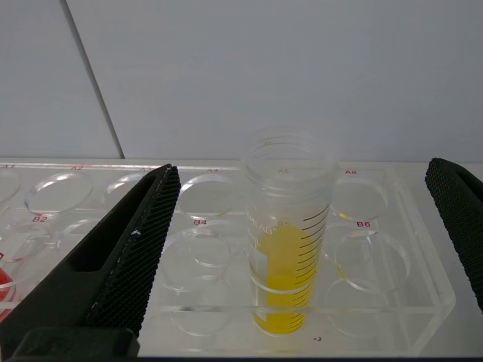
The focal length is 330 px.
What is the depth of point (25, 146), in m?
0.290
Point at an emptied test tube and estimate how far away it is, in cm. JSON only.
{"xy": [289, 217], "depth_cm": 10.3}
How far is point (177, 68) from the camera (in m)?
0.241
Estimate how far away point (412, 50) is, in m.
0.232
